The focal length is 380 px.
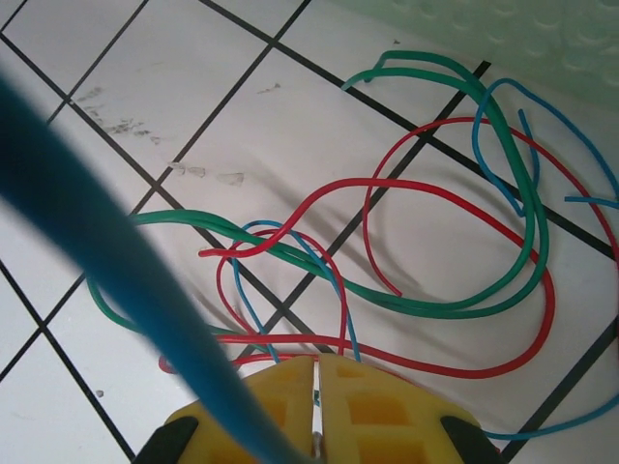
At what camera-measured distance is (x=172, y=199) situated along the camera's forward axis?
0.201 m

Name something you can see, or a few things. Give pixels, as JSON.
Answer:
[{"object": "cables", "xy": [426, 187]}]

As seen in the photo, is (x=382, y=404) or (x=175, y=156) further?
(x=175, y=156)

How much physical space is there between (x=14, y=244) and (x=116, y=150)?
0.085 metres

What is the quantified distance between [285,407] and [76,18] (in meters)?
0.299

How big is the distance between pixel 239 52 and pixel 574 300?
19.8cm

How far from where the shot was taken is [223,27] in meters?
0.216

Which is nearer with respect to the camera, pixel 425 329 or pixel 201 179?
pixel 425 329

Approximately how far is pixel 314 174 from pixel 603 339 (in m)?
0.130

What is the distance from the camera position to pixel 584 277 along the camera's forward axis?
0.141 metres

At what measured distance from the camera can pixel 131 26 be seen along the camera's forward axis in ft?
0.783

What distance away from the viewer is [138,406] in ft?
0.595

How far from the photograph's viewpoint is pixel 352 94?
0.184m

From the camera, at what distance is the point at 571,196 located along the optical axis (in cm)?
14.7

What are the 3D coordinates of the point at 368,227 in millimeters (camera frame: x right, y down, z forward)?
(26, -4, 168)

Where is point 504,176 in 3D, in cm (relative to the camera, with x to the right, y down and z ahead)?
(8.0, -2.5, 15.6)

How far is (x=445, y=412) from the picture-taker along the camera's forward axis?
0.208 feet

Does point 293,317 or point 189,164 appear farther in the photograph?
point 189,164
